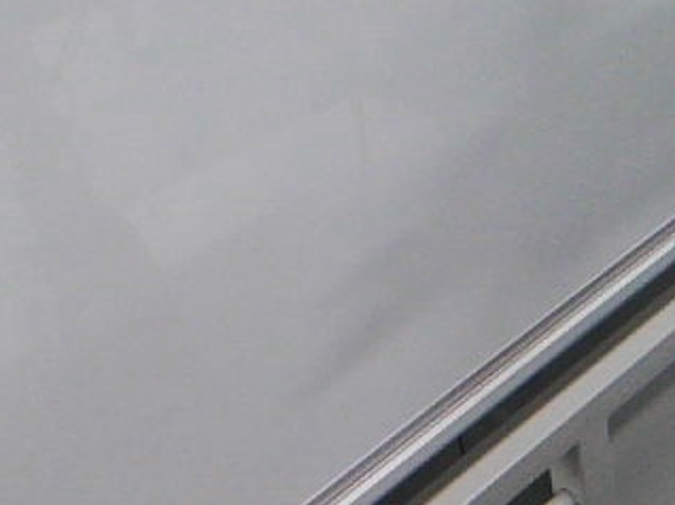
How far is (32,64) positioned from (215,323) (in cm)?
10.0

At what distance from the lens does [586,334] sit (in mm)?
461

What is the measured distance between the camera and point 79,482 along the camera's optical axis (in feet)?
0.989

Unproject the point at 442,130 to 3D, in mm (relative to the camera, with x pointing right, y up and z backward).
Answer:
(34, 40, -356)

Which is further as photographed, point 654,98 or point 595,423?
point 595,423

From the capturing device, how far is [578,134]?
0.404 metres

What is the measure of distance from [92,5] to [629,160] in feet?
0.801

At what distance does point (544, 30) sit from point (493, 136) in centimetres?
3.9

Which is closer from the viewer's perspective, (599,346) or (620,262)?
(620,262)

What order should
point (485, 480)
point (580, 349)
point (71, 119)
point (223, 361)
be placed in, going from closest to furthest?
point (71, 119), point (223, 361), point (485, 480), point (580, 349)

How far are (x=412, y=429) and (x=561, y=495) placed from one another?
0.127m

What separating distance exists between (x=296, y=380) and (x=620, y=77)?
0.561ft

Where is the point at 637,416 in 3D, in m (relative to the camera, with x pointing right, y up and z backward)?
(0.141, -0.078, -0.511)

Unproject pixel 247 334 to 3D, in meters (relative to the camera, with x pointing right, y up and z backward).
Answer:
(-0.028, -0.026, -0.327)

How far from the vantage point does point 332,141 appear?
326 mm

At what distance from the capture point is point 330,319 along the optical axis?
1.144 feet

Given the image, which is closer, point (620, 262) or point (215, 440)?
point (215, 440)

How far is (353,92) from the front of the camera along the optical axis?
1.068ft

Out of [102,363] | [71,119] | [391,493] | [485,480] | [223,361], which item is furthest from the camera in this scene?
[485,480]

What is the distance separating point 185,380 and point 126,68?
98 millimetres

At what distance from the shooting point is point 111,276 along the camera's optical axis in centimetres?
28.8

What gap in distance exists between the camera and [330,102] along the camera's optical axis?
321 millimetres

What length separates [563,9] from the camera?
0.376m
